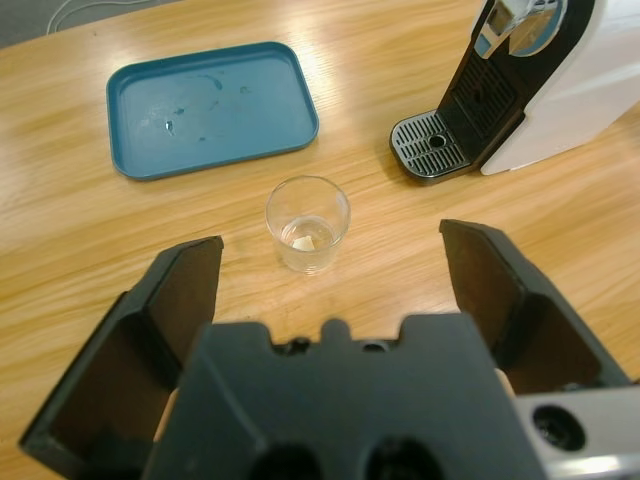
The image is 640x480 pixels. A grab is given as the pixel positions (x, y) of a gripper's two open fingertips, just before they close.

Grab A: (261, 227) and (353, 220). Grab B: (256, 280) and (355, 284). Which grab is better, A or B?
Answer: A

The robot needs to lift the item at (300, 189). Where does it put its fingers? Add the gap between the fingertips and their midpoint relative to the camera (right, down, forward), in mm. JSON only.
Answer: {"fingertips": [[259, 224], [356, 226]], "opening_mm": 90, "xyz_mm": [-17, -32, 277]}

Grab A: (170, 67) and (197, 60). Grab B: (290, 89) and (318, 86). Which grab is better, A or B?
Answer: B

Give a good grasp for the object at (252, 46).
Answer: [[185, 52], [188, 74]]

